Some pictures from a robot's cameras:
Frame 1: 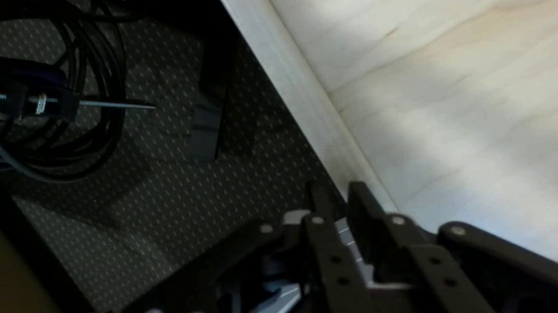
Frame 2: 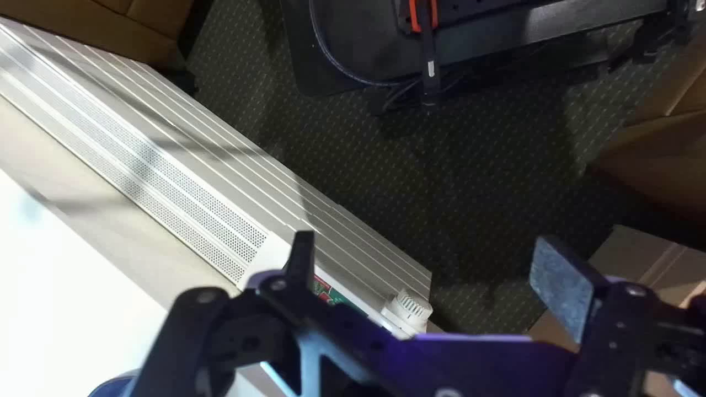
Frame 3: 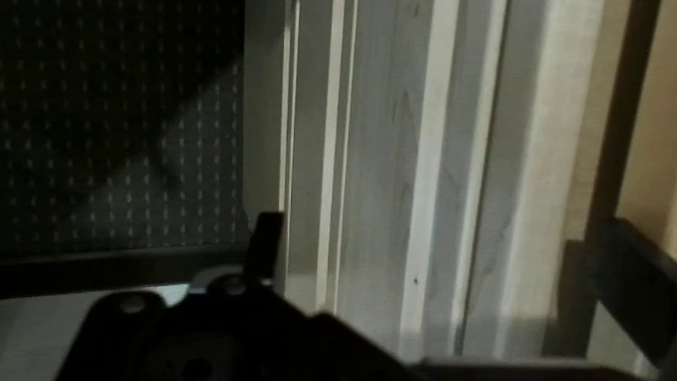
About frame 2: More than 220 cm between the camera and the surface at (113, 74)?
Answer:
Nope.
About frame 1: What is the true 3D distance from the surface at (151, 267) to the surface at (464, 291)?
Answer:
Roughly 114.5 cm.
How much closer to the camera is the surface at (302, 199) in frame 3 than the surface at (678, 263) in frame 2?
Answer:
24.4 cm.
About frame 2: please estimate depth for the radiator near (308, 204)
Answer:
Roughly 103.9 cm.
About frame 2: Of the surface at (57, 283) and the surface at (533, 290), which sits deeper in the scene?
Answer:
The surface at (533, 290).
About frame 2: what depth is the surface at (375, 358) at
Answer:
Roughly 8.1 cm.
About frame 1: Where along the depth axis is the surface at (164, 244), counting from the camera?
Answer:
Roughly 106.9 cm.
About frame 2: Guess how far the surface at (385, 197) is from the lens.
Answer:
Roughly 127.8 cm.
